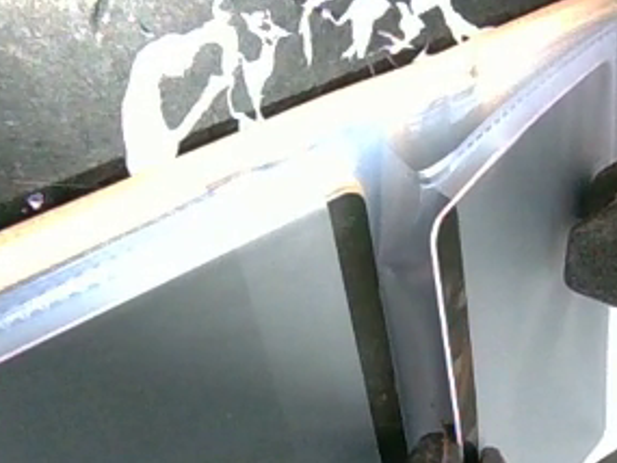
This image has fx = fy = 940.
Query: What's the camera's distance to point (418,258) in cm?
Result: It's 13.5 cm away.
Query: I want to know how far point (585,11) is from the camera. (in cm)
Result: Roughly 14.2 cm from the viewpoint.
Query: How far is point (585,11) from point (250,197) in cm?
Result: I'd say 6.0 cm.
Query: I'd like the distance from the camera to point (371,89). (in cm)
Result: I'd say 12.7 cm.
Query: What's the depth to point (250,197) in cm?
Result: I'd say 12.3 cm.
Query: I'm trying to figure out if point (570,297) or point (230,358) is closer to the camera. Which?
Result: Point (230,358), by the look of it.
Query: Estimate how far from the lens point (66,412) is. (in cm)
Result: It's about 11.8 cm away.
